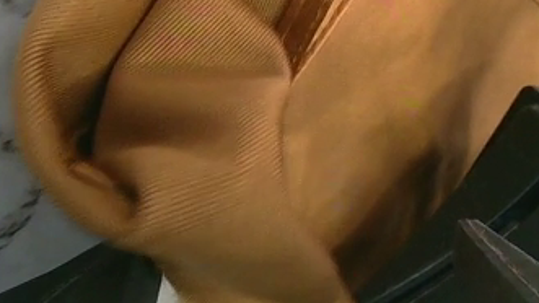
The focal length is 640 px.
What's the approach-axis offset to the napkin located at column 297, row 131 from the fingertips in inches?
-> 1.2 inches
Tell me the sideways distance I'd have to cover to line up with the napkin located at column 297, row 131. Measure in inches.
-> Left: 0.1 inches
